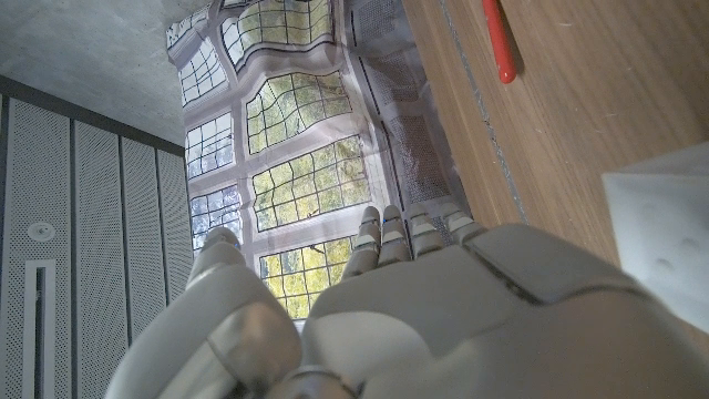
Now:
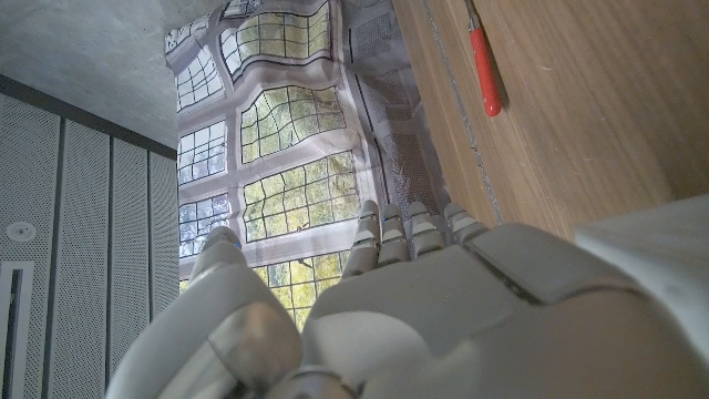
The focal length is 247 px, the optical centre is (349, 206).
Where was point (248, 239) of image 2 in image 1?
[260, 229]
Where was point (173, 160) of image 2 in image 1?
[180, 156]
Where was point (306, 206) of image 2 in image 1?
[315, 193]
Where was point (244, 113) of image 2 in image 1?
[249, 104]
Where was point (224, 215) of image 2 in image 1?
[235, 206]
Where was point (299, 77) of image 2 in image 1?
[303, 63]
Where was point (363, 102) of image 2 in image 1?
[369, 85]
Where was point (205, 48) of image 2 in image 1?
[207, 40]
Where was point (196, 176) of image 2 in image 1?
[205, 170]
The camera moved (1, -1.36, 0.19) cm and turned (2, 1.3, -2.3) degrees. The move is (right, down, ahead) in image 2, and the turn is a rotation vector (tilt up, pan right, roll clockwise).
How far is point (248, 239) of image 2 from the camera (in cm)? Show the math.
Same point in image 1: (260, 229)
Lens distortion: small
Corrected for the turn = (260, 229) rotated by (-2, -1.3, 2.3) degrees = (252, 234)
Parallax in y = 234 - 239 = -5 px, too small to triangulate
Depth by eye ≈ 69.4 cm
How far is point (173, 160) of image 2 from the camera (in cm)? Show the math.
Same point in image 1: (180, 156)
Lens distortion: small
Corrected for the turn = (180, 156) rotated by (-2, -1.3, 2.3) degrees = (175, 157)
Parallax in y = 157 - 160 = -3 px, too small to triangulate
Depth by eye ≈ 165.7 cm
